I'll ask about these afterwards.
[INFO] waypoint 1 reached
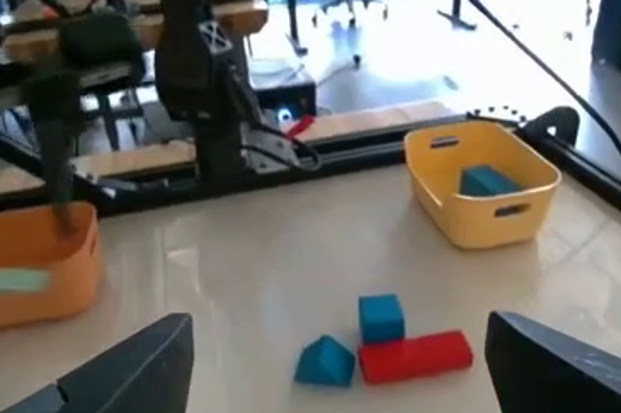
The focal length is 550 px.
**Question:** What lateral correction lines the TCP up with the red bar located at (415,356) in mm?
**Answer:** right by 69

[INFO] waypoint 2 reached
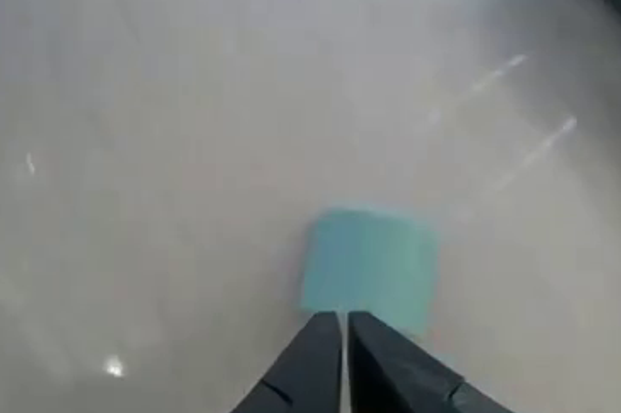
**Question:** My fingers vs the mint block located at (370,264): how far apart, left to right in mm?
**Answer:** right by 9

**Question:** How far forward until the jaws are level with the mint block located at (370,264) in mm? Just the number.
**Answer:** 51

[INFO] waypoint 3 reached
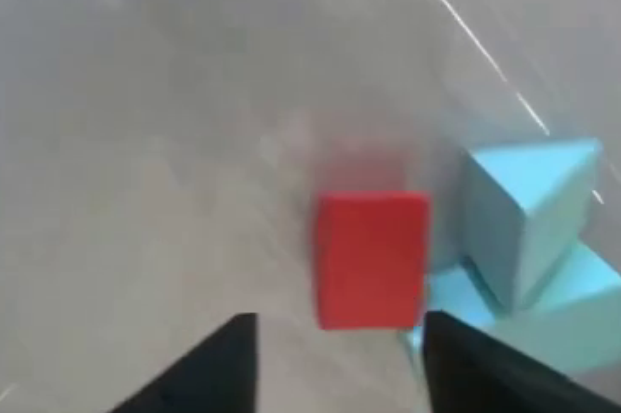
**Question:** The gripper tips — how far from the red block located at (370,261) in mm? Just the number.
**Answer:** 42

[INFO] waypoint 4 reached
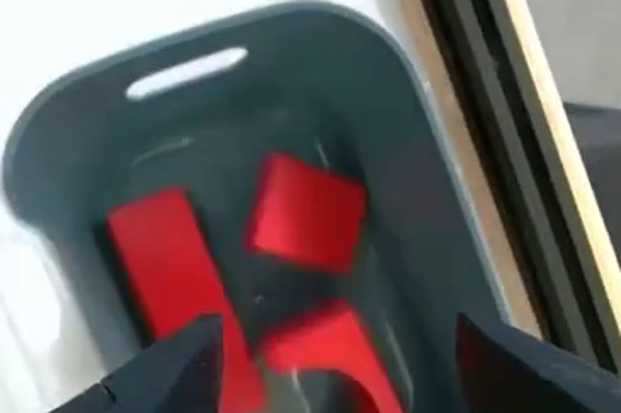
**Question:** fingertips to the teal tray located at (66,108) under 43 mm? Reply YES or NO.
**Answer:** NO

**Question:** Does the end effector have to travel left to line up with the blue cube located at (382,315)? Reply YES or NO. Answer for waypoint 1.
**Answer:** NO

